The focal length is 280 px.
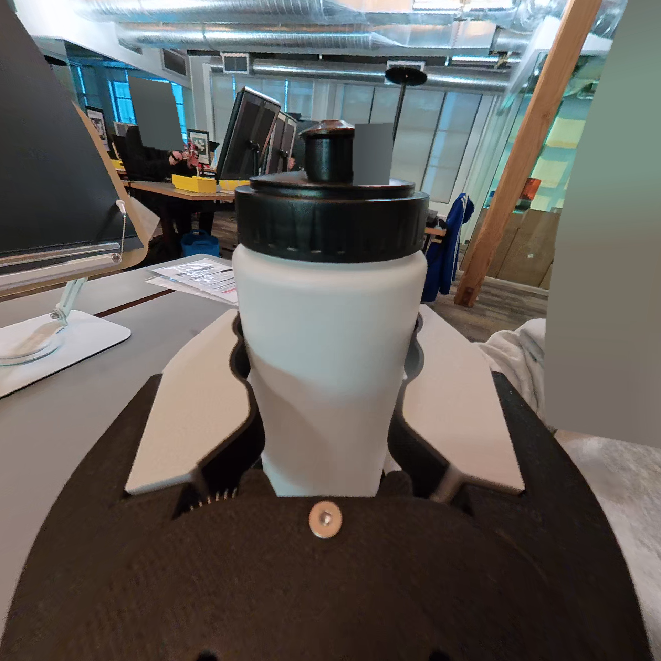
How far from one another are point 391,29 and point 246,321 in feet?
19.509

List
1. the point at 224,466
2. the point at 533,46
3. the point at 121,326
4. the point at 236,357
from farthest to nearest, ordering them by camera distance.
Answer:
1. the point at 533,46
2. the point at 121,326
3. the point at 236,357
4. the point at 224,466

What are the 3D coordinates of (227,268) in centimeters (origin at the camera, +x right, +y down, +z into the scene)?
(-30.6, -18.5, 82.2)

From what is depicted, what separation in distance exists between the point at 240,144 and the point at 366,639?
1340 mm

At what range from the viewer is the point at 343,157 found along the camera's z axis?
0.265ft

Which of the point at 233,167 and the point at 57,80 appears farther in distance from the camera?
the point at 233,167

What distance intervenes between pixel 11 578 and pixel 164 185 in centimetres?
286.0

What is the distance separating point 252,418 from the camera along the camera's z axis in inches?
2.89

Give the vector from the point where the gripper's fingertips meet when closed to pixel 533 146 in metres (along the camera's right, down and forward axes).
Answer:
(1.633, -1.467, 2.085)

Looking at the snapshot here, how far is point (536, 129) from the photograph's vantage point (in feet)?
7.154

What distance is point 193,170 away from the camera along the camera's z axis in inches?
107.97

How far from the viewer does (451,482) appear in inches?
2.42

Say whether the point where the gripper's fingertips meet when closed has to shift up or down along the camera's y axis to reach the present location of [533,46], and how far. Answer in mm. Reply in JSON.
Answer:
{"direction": "up", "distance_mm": 3108}

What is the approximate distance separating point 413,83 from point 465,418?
147.41 inches

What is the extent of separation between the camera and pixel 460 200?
190.1cm

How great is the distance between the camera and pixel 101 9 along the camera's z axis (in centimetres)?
456.5

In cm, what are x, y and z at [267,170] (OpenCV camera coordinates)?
(-30.9, -78.7, 136.4)

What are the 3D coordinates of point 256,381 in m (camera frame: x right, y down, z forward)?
(-0.030, 0.021, 0.113)

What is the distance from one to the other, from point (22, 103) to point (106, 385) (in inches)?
13.89

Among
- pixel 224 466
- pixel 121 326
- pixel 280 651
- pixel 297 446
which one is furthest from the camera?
pixel 121 326

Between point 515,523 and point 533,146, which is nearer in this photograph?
point 515,523

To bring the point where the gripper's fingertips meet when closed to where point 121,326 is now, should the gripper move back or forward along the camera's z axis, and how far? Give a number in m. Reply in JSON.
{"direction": "forward", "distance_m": 0.342}

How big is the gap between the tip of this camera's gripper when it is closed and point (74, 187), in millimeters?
438

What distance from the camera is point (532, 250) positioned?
3.774 m

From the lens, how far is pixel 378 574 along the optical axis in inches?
1.72

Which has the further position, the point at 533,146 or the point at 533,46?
the point at 533,46

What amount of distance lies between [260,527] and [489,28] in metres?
5.935
